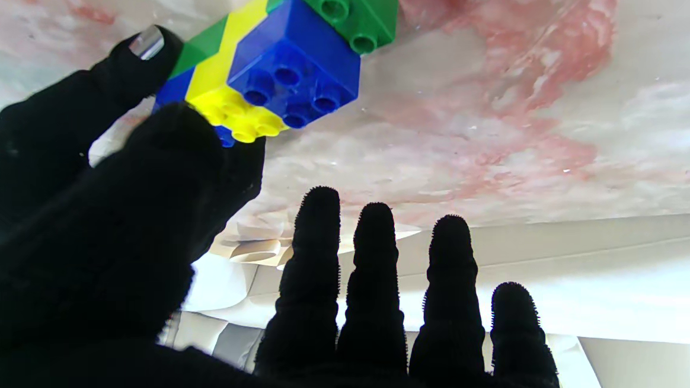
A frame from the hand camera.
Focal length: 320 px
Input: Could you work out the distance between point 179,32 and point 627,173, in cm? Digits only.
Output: 31.1
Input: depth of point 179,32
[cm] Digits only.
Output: 14.9
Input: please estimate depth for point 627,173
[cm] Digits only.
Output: 23.9
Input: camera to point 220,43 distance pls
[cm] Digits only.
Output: 12.9
